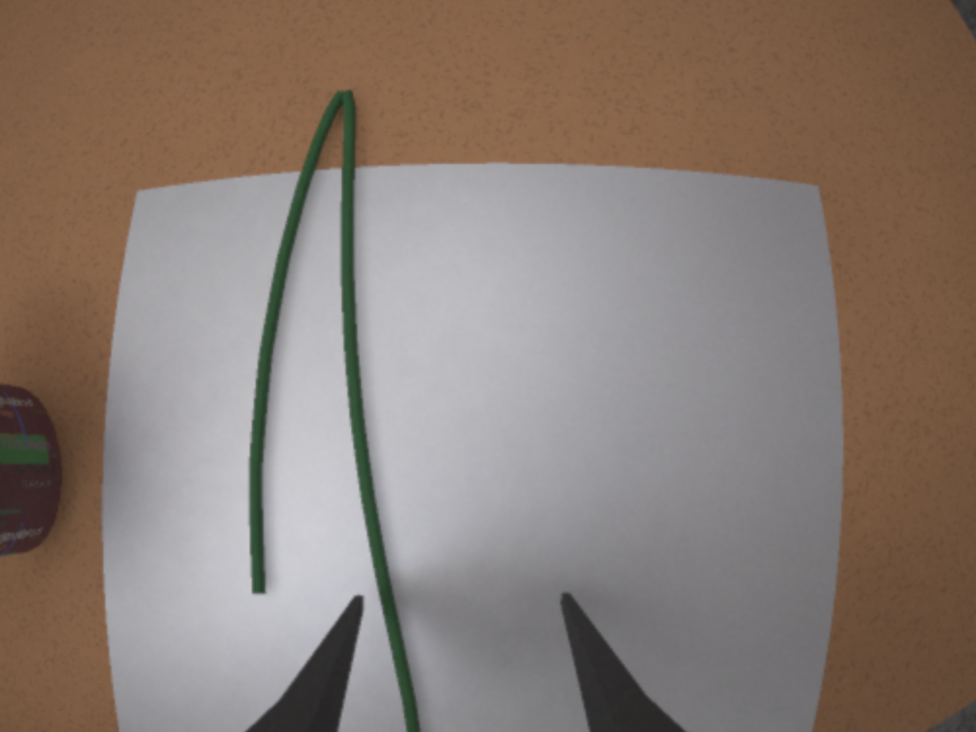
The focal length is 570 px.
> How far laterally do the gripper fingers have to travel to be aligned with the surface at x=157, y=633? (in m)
left 0.117 m
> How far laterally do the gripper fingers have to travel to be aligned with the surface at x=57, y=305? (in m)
left 0.176 m
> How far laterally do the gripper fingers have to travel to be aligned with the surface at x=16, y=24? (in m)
left 0.289 m
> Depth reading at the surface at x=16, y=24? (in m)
approx. 0.242 m
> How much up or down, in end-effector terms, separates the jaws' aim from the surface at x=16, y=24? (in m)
up 0.281 m
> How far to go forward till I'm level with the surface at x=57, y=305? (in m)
approx. 0.053 m
